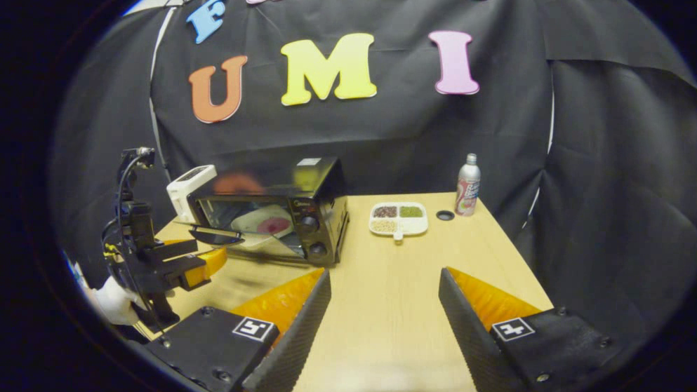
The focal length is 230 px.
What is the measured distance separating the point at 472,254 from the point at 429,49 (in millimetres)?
750

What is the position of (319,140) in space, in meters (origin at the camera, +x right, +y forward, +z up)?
(-0.112, 0.789, 0.227)

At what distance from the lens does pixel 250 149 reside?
828 millimetres

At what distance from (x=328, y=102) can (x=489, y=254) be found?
0.727m

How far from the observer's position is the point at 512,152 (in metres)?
0.670

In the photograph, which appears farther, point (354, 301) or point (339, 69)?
point (339, 69)

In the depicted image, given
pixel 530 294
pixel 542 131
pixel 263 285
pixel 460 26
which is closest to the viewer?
pixel 530 294

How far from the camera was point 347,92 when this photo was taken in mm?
708

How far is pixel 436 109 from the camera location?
2.193ft

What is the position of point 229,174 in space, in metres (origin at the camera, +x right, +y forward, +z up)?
(-0.337, 0.562, 0.061)

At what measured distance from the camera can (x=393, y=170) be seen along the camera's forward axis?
2.620 ft

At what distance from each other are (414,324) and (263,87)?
3.024 feet

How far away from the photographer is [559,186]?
55.6 cm

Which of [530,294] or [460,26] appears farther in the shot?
[460,26]

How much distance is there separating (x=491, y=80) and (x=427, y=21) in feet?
1.160

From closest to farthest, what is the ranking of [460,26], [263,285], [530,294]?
1. [530,294]
2. [263,285]
3. [460,26]

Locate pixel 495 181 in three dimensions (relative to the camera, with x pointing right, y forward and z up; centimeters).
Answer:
(57.1, 73.8, 6.1)

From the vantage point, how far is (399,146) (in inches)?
29.67

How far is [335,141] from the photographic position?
782 millimetres

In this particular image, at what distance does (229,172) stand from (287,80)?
430mm

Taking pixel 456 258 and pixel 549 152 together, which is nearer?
pixel 456 258

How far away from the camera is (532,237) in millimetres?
737

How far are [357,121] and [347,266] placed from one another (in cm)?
53.9
